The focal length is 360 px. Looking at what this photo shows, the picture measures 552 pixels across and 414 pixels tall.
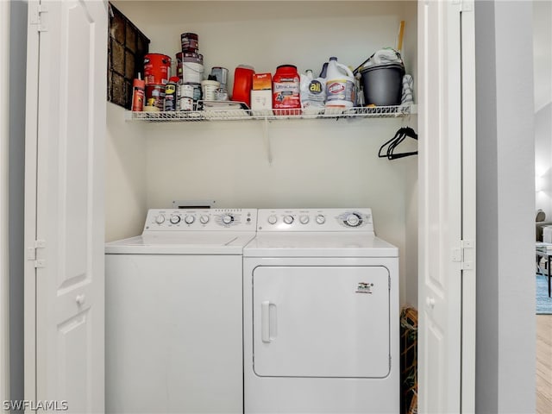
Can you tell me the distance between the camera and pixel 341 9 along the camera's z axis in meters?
2.38

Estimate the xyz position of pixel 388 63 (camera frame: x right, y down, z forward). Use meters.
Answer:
(0.65, -0.83, 2.05)

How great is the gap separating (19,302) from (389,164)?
210cm

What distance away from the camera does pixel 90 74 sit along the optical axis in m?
1.43

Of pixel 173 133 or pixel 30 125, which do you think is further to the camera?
pixel 173 133

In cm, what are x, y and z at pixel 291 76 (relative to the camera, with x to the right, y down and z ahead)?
(9, -78, 213)

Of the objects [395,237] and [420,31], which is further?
[395,237]

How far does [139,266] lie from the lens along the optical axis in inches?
66.2

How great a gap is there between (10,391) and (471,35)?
185 cm

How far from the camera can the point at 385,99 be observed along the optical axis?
6.82ft

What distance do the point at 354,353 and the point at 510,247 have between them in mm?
869

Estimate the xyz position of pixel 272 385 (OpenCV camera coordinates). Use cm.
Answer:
(-1, 82, 163)

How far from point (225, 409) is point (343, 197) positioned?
1430mm

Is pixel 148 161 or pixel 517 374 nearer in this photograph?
pixel 517 374

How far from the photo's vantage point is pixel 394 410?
161 centimetres

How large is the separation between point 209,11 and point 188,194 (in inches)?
49.9

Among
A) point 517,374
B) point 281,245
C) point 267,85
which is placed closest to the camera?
point 517,374

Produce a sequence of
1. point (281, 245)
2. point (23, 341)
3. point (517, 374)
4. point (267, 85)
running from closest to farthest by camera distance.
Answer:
1. point (517, 374)
2. point (23, 341)
3. point (281, 245)
4. point (267, 85)

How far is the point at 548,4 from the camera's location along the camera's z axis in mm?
2299

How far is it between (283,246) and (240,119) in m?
1.07

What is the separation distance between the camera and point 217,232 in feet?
7.18

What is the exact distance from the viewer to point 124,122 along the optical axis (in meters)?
2.17

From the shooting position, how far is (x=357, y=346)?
1607 millimetres
